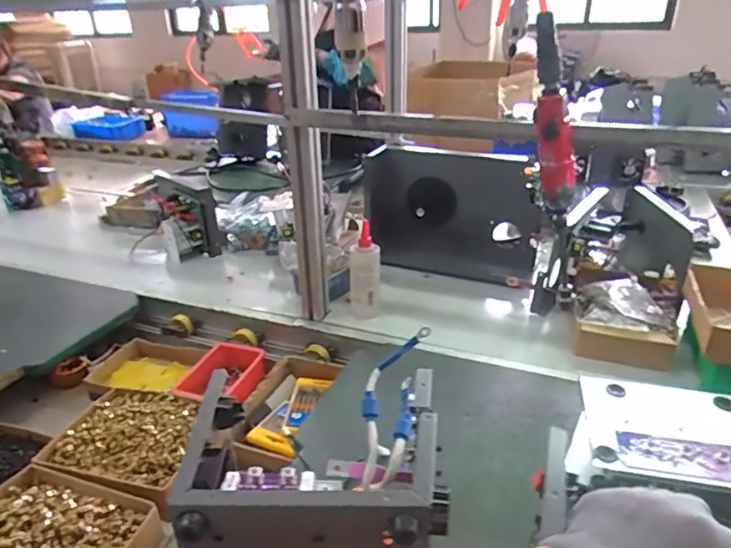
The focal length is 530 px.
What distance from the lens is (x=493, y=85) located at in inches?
92.91

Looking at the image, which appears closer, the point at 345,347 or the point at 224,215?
the point at 345,347

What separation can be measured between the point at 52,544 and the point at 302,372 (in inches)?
15.95

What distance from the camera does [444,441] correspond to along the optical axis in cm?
68.4

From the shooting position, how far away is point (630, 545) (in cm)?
30.1

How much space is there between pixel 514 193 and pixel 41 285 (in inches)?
40.01

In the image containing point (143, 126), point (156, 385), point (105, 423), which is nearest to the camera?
point (105, 423)

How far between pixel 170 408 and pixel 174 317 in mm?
252

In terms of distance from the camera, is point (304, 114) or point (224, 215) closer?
point (304, 114)

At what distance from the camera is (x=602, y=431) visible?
0.60 meters

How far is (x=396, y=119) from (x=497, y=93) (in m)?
1.84

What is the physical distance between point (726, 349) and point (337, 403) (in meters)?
0.52

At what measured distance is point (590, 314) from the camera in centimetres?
84.8

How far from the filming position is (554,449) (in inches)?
17.92

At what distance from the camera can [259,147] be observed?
83.81 inches

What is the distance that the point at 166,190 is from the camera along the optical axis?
138.2 cm

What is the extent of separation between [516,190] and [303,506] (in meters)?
0.85

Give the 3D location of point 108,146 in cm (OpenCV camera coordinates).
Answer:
(-114.9, -56.8, 236.7)

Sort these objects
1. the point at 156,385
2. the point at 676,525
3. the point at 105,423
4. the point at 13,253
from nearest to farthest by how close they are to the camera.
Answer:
the point at 676,525, the point at 105,423, the point at 156,385, the point at 13,253

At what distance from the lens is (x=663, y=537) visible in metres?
0.30

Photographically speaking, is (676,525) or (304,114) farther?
(304,114)

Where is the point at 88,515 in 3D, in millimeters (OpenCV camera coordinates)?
(-329, 286, 628)

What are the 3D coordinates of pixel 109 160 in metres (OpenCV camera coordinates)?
(-1.161, -0.513, 2.409)
